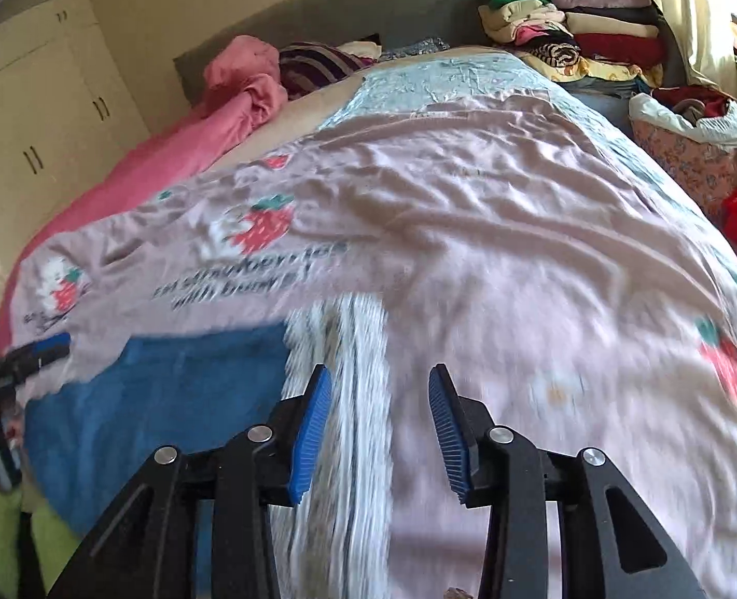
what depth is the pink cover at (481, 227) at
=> About 0.245 metres
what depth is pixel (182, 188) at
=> About 0.600 metres
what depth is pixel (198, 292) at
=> About 0.322 metres
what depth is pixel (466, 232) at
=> About 0.248 metres
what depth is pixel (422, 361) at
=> About 0.187 metres
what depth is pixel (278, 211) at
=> About 0.385 metres
